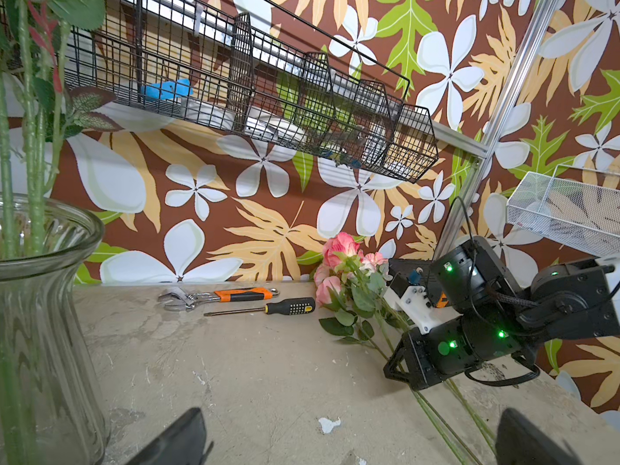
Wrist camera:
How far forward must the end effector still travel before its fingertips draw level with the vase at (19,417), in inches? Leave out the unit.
2.7

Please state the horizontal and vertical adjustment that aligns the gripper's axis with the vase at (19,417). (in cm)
22.2 left, then 8.7 down

